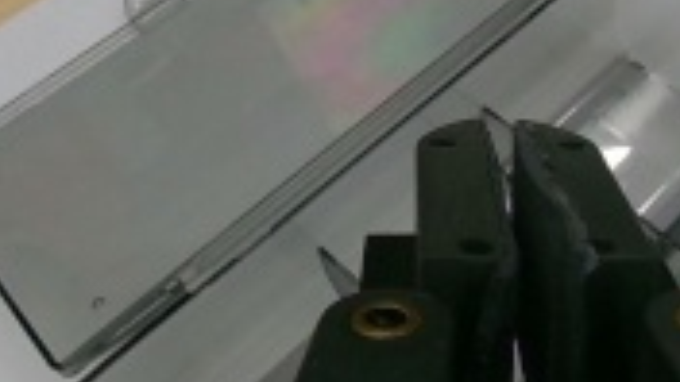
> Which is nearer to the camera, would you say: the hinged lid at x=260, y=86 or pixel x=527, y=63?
pixel x=527, y=63
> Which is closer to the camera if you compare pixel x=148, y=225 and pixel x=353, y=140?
pixel x=353, y=140
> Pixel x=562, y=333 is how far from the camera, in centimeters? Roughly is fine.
8
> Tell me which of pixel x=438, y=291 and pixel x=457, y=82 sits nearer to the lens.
pixel x=438, y=291
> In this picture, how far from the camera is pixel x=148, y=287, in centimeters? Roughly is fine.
19
